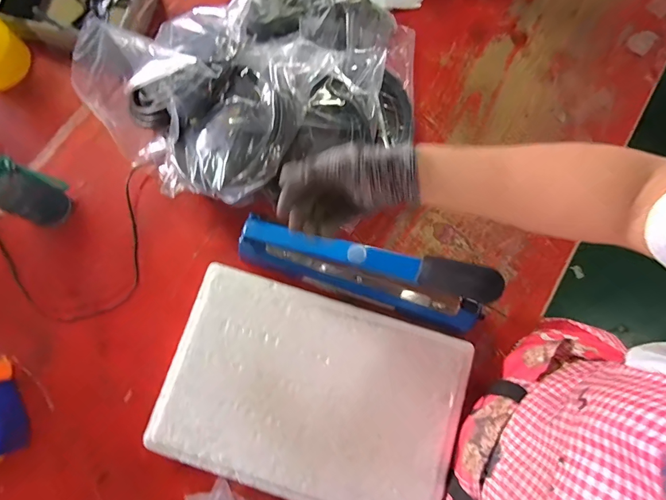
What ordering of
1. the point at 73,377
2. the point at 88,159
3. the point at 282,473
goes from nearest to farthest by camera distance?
the point at 282,473, the point at 73,377, the point at 88,159

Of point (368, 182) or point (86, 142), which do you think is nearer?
point (368, 182)

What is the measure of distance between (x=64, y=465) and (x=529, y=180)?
733mm

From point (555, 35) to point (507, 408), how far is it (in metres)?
0.69

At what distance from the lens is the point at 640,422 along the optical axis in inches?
9.47

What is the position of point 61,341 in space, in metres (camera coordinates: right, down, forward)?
(-0.444, 0.150, 0.612)

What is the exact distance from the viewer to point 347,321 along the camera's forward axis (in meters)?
0.58

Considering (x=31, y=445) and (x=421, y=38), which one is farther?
(x=421, y=38)

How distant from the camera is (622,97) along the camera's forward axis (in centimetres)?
71.5

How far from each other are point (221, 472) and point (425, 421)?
294mm

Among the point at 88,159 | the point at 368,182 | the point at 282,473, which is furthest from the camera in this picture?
the point at 88,159

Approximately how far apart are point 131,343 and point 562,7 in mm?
1010

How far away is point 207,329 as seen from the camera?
1.867ft

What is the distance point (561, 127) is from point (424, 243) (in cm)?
34.1

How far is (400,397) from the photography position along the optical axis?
55.6 centimetres

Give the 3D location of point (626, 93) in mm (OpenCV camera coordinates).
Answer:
(538, -287, 717)

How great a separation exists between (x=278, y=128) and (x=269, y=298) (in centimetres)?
25.4

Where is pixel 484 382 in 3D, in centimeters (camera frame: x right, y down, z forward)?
(24.1, 21.2, 61.9)

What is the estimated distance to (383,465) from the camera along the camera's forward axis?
1.764 ft

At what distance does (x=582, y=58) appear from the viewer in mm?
732

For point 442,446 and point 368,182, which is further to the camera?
point 442,446

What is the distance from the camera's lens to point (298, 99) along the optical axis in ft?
1.95

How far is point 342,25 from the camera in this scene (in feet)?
2.25
